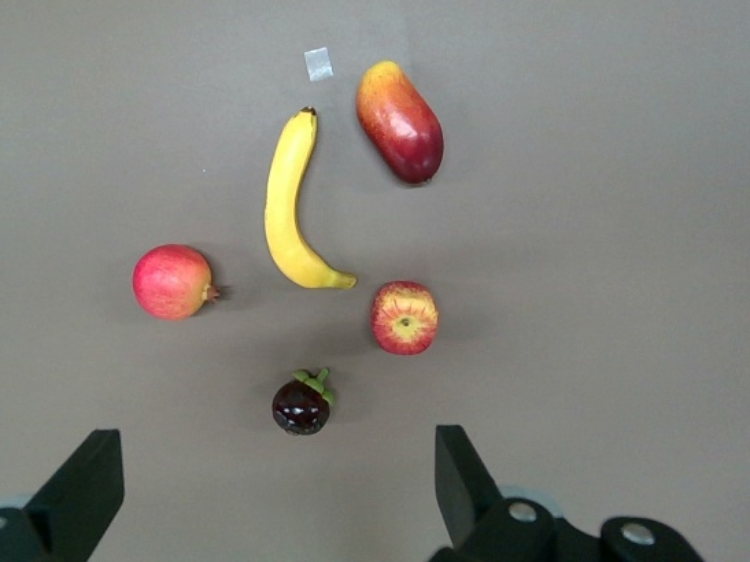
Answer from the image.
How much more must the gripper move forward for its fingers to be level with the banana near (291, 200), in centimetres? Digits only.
37.4
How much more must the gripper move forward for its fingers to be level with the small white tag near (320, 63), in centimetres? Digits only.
39.3
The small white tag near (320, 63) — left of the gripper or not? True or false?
false
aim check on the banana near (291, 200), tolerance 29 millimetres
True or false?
false
